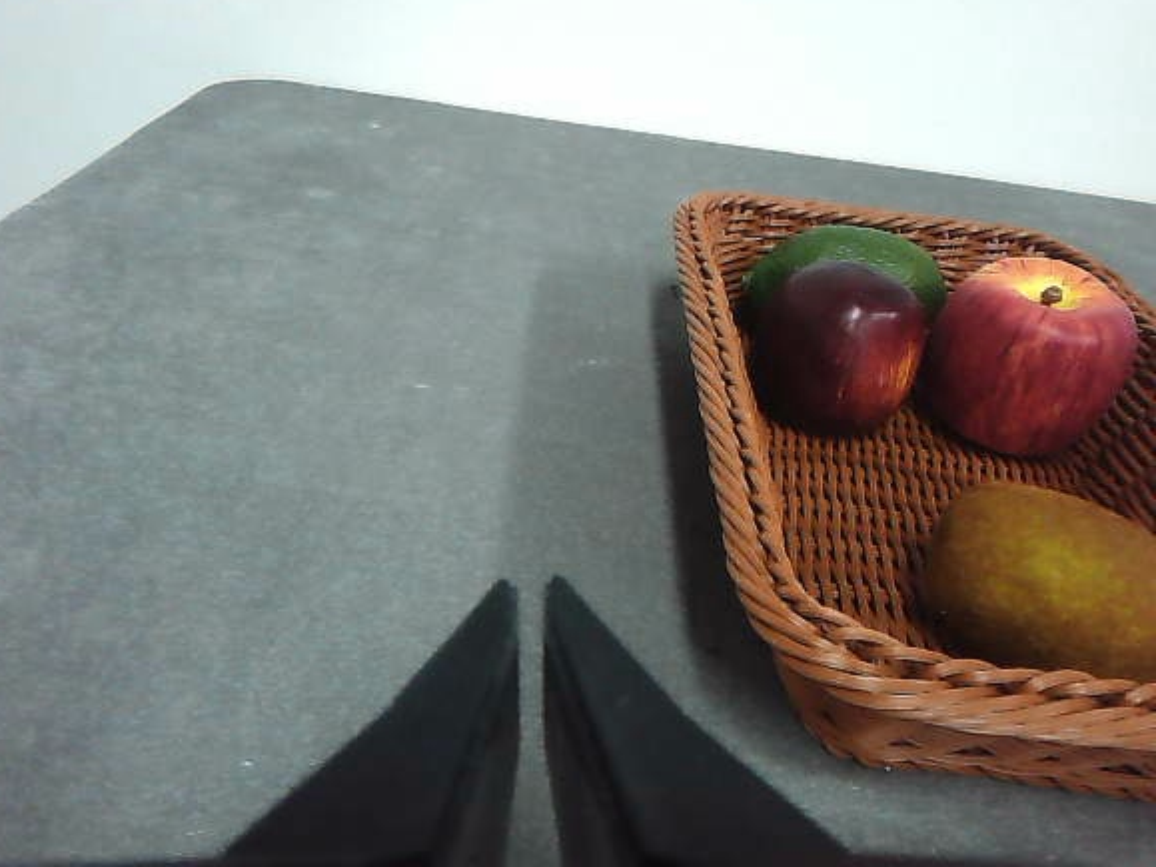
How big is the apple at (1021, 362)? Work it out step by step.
True size ≈ 7.8 cm
Endpoints: (971, 438), (1083, 271)
Size in pixels = sqrt((1083 - 971)^2 + (438 - 271)^2) = 201 px
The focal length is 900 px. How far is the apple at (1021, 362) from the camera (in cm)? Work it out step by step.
Depth = focal length * true size / size in pixels = 900 * 7.8 / 201 = 34.9 cm
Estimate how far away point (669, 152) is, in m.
0.673
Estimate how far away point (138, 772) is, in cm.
21.6
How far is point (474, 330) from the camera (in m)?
0.414
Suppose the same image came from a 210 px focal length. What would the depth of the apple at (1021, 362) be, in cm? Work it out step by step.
Depth = focal length * true size / size in pixels = 210 * 7.8 / 201 = 8.1 cm
